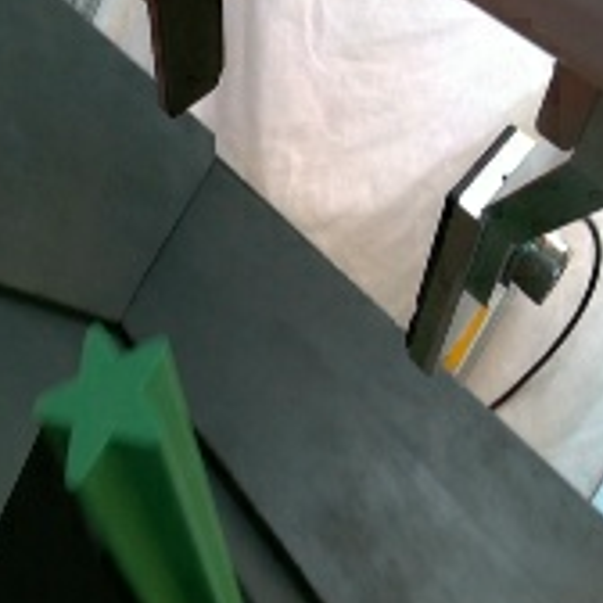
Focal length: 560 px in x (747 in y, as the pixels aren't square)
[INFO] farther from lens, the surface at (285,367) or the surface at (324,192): the surface at (324,192)
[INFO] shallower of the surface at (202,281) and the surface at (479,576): the surface at (479,576)
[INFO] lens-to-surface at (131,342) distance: 49.2 centimeters
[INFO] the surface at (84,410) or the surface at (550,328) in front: the surface at (84,410)
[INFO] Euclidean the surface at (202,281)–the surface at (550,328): 34.0 centimeters
